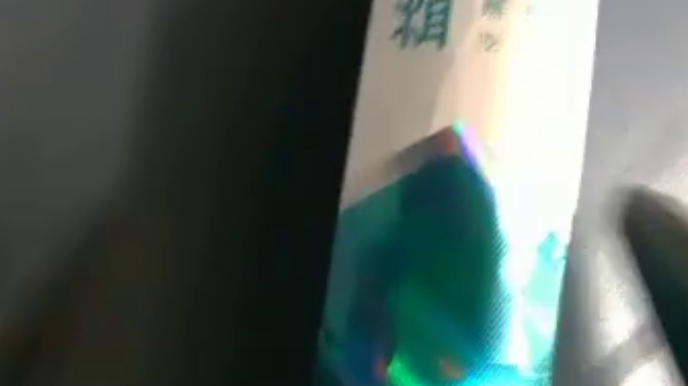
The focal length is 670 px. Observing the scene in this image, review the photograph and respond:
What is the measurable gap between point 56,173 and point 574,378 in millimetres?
146

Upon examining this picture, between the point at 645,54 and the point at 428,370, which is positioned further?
the point at 645,54

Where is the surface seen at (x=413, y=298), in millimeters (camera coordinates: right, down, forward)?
(12, 18, 112)

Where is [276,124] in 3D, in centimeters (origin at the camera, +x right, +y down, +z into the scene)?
(-1.8, -1.8, 18.2)

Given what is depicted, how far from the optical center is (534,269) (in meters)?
0.107

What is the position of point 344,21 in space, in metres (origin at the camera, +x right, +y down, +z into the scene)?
(0.000, -0.045, 0.183)

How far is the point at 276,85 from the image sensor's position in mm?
184

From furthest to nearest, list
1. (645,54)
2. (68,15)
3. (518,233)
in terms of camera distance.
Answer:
(68,15) → (645,54) → (518,233)

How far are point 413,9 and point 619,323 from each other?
0.083m

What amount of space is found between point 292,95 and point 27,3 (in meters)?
0.086

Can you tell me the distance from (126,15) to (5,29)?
3.7cm

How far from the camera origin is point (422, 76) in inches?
4.57

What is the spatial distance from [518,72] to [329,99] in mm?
77

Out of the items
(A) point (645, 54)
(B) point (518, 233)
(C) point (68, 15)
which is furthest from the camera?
(C) point (68, 15)

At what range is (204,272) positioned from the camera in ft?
0.585

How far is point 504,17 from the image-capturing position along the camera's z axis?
0.371 ft

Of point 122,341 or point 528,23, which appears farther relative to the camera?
point 122,341

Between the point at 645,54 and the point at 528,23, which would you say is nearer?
the point at 528,23

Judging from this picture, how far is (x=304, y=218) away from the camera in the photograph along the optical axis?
0.578 ft

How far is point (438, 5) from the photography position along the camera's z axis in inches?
4.63

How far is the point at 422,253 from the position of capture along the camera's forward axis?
112 mm

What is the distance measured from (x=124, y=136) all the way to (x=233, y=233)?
43mm

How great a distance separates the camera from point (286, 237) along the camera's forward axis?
0.578 ft
